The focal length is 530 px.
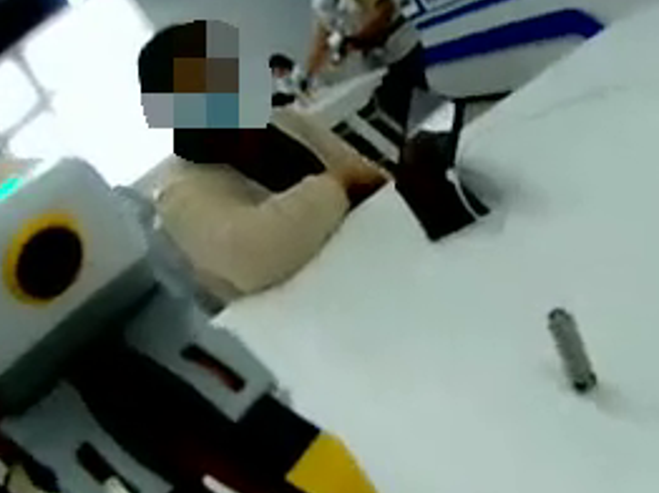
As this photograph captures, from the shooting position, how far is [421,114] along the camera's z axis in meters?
0.64

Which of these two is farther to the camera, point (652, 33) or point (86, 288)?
point (652, 33)

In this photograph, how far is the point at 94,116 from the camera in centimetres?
392.2

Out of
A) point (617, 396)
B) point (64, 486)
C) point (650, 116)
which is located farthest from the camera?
point (650, 116)

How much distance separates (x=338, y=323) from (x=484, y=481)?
277mm

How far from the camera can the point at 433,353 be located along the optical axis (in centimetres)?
39.5

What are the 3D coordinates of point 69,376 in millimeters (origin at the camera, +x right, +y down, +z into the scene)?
(-89, 42, 160)

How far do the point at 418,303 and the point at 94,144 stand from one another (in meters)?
4.11

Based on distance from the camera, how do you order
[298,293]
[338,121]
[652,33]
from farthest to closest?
[338,121] → [652,33] → [298,293]

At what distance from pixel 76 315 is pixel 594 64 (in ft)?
2.81

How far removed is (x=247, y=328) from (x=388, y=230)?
0.698 ft

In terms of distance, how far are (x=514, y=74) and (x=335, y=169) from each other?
2718 mm

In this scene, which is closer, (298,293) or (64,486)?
(64,486)

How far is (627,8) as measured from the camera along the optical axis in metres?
2.07

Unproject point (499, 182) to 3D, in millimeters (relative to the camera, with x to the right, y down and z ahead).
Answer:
(194, -76, 584)

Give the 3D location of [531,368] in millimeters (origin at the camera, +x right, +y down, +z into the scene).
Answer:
(131, 79, 319)

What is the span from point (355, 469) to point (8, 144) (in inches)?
180.45

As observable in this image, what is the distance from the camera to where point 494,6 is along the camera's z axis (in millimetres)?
2866

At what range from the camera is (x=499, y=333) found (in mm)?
370

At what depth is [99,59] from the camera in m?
3.87

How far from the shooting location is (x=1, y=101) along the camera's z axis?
3688mm

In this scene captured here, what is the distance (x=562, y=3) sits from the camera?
2413 millimetres

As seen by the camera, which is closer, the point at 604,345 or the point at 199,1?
the point at 604,345
